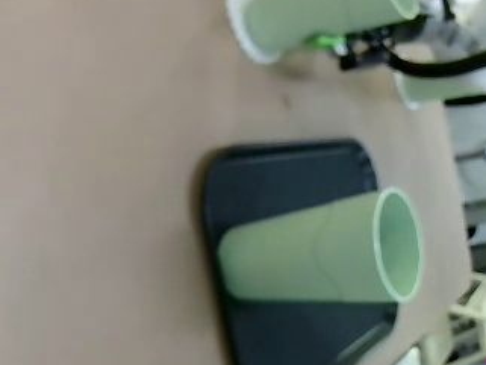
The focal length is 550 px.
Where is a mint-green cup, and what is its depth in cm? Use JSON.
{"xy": [345, 250], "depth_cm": 39.4}
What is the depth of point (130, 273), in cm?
39.6
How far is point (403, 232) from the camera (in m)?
0.45
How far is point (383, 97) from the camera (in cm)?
82.4
